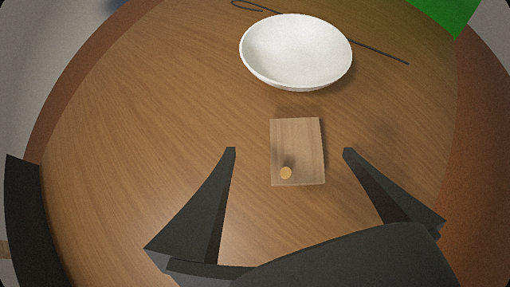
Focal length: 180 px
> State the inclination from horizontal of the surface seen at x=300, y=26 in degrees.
58°.
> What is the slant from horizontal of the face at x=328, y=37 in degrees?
59°.
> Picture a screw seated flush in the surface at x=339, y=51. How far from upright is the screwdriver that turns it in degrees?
58°.
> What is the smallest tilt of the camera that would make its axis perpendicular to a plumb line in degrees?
71°.
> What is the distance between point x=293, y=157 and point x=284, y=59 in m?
0.141 m.
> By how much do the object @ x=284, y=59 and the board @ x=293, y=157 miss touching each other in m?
0.028 m.
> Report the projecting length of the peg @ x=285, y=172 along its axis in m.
0.009 m.
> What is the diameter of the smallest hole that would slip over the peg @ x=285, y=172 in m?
0.010 m.
